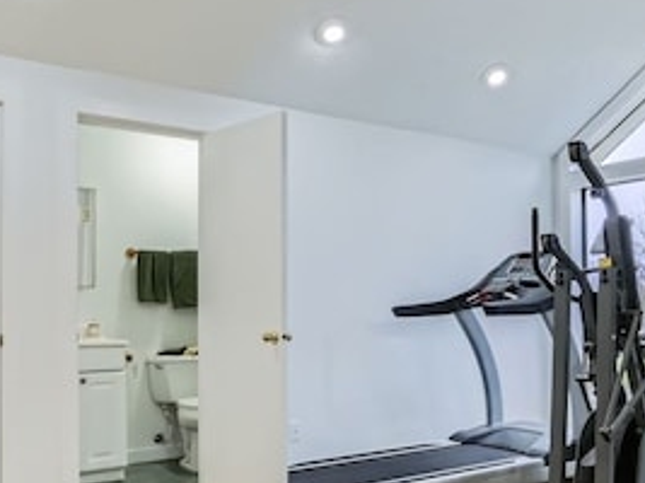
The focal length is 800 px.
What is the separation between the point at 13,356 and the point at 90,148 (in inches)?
90.1

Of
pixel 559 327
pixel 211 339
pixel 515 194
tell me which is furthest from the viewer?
pixel 515 194

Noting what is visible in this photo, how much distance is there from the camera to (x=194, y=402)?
5.52 m

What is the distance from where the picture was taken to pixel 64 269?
13.5ft

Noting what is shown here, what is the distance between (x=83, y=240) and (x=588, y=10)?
3690 millimetres

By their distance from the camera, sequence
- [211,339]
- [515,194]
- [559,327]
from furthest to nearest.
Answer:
[515,194]
[211,339]
[559,327]

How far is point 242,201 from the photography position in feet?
14.0

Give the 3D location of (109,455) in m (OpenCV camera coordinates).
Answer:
(-1.35, 1.38, 5.19)

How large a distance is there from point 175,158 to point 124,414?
6.62 ft

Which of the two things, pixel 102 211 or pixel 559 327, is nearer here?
pixel 559 327

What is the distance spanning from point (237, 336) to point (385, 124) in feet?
5.82

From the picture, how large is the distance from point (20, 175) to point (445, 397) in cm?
291

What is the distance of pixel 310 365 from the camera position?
4.74 meters

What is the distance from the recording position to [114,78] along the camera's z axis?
14.3 ft

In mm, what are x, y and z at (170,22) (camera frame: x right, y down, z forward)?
(-729, -1057, 4183)

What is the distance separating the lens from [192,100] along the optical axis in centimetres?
459

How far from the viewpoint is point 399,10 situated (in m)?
4.45

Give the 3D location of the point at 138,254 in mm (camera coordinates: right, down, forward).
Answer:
(-1319, 118, 6049)

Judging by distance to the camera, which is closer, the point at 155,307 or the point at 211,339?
the point at 211,339

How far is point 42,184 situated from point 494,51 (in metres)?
2.67

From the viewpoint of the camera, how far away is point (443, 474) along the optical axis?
160 inches

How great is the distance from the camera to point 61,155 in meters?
4.18

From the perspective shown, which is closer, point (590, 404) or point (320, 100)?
point (590, 404)
